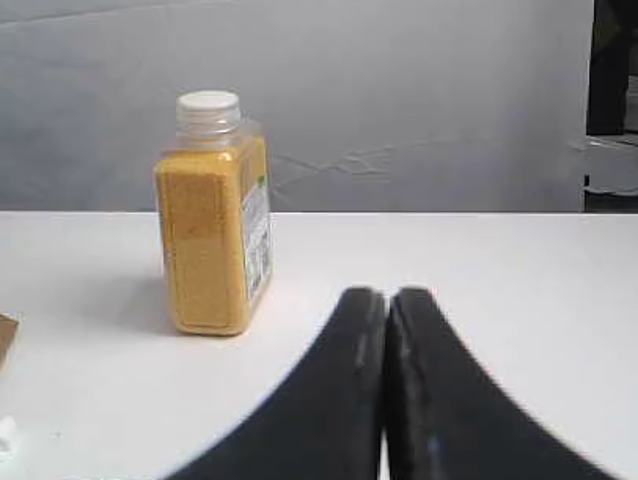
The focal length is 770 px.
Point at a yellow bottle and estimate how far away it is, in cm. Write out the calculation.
Position in the image: (214, 178)
Edges: (207, 91), (219, 335)
Apparent span = sqrt((219 - 207)^2 + (335 - 91)^2) = 244 px
Actual span ≈ 16.5 cm
Distance from the camera = focal length * actual span / apparent span = 770 * 16.5 / 244 = 52.1 cm
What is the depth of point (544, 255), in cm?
64.2
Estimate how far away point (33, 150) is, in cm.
95.8
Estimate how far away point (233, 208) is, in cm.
50.1
